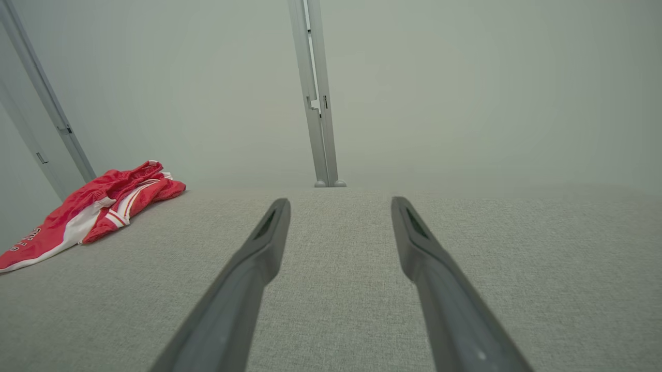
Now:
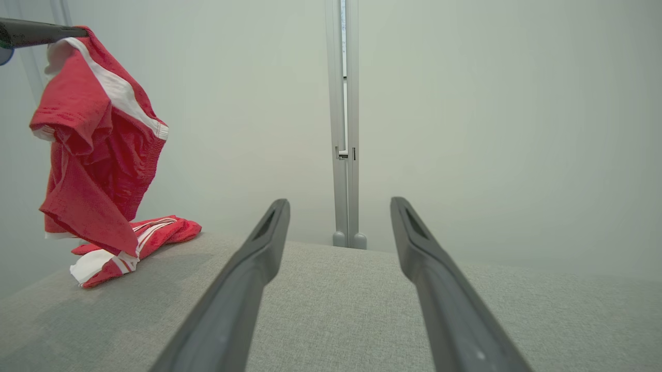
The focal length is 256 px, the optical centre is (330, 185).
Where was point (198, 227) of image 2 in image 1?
[182, 185]
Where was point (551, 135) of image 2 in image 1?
[506, 66]
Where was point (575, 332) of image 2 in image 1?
[513, 221]
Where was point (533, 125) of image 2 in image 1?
[490, 57]
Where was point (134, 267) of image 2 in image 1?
[128, 221]
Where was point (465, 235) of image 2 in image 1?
[433, 170]
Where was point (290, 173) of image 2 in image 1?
[266, 129]
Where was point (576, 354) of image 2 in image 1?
[513, 235]
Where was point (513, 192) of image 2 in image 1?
[474, 125]
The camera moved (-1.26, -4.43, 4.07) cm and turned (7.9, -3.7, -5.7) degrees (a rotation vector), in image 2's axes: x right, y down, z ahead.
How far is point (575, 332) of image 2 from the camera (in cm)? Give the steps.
In image 1: (513, 221)
Lens distortion: too large to triangulate
Estimated depth ≈ 26.4 cm
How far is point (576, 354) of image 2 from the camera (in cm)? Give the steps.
In image 1: (513, 235)
Lens distortion: too large to triangulate
Estimated depth ≈ 24.0 cm
